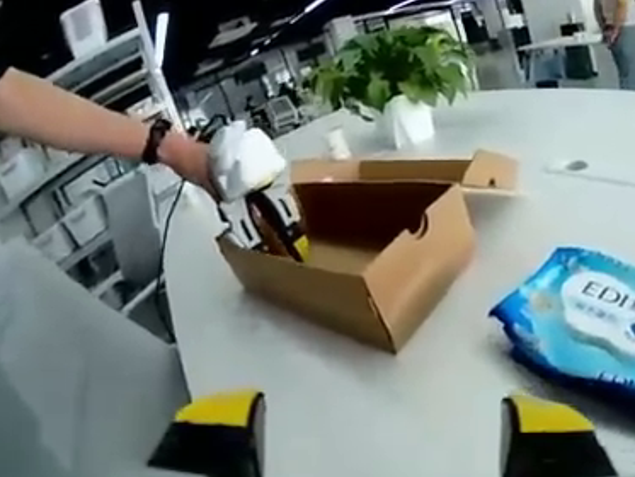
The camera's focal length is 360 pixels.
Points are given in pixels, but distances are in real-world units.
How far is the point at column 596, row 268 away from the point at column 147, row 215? 52.6in.
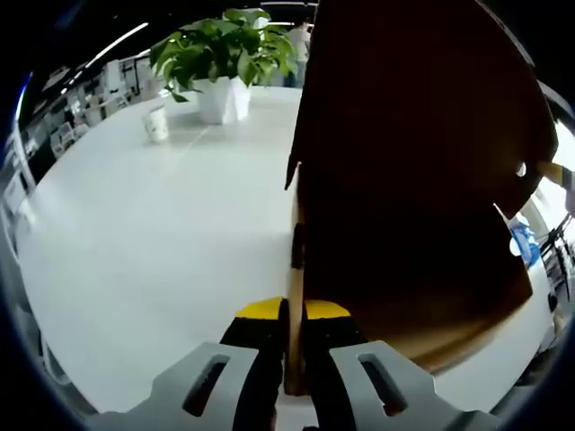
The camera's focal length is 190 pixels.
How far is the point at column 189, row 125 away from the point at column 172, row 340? 20.0in.
